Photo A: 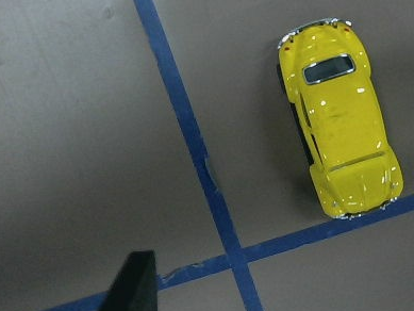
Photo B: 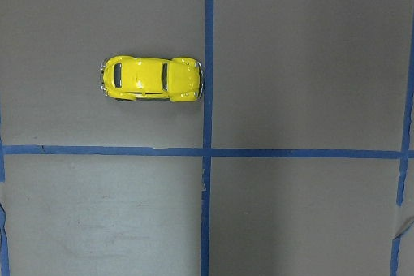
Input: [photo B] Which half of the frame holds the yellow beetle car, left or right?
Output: left
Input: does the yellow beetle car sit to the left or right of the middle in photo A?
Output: right
